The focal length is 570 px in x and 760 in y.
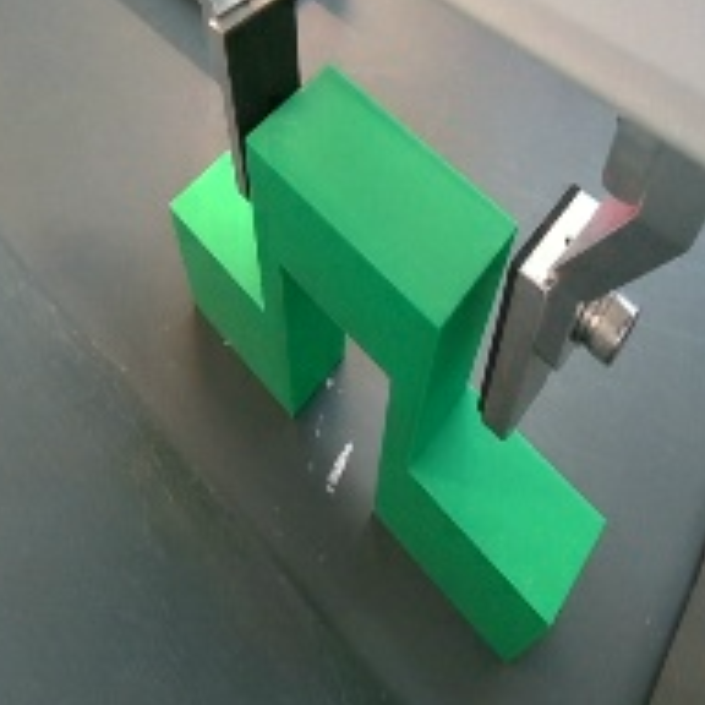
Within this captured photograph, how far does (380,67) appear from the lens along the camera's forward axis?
306mm

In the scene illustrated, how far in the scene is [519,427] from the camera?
22.4cm

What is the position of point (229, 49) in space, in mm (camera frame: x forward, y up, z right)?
(142, 56, -30)

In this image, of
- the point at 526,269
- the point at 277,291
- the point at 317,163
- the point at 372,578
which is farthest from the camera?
the point at 372,578

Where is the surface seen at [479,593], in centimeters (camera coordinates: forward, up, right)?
(17.4, -5.5, 3.9)

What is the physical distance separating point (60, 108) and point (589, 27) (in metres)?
0.287

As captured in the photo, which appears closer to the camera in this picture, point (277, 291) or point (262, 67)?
point (262, 67)

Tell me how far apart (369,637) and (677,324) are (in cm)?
16.6

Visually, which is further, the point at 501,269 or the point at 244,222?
the point at 244,222

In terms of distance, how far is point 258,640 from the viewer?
0.159 m

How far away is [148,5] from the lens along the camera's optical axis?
32.1cm

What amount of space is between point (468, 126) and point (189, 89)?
14.2 cm

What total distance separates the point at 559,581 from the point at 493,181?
0.533 ft

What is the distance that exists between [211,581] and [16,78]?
24.2 cm

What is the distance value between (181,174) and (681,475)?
23.5 centimetres

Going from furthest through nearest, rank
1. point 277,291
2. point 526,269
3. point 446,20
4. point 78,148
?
point 446,20, point 78,148, point 277,291, point 526,269

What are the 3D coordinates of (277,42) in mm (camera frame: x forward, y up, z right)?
(150, 60, -19)

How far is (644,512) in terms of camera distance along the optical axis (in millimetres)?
212

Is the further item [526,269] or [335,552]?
[335,552]

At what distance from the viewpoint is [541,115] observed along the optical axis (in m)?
0.295

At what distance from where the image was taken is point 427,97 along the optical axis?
0.298 metres

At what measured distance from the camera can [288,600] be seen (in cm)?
17.6

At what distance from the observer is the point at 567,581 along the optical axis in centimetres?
15.5
